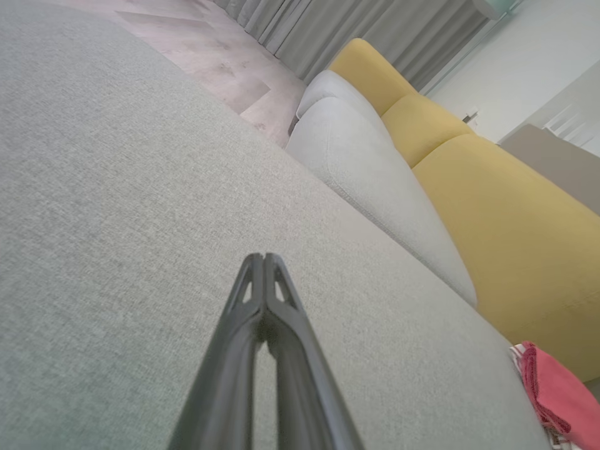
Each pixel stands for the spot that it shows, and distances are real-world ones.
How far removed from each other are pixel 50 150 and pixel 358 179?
0.611 m

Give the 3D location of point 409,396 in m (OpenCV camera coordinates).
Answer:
(0.085, 0.134, 0.241)

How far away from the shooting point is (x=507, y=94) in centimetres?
204.7

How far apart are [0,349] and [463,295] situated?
2.768 ft

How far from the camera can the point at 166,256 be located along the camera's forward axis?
0.170 meters

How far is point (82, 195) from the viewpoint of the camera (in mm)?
157

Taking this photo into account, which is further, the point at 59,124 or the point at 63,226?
the point at 59,124

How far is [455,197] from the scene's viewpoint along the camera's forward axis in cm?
124.9

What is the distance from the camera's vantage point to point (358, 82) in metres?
2.608

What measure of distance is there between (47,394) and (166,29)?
196.6 cm

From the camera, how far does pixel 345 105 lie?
1.392m

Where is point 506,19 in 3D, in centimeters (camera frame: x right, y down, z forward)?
(177.4, -177.1, 281.9)

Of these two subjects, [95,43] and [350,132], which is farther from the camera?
[350,132]

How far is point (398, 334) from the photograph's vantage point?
0.287 meters

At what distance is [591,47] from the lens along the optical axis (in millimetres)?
1684

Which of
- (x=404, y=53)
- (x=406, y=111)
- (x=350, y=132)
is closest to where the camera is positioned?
(x=350, y=132)

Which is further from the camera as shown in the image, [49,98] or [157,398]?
[49,98]

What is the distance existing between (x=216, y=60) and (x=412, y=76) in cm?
234.1

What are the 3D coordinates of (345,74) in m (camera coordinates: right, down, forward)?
(0.369, -1.238, 2.601)

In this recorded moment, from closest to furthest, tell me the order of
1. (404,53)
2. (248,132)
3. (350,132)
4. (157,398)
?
(157,398), (248,132), (350,132), (404,53)

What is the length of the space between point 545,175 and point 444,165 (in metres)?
0.405

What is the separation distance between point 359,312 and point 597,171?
4.782 feet

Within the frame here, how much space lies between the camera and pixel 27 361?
10.1 centimetres
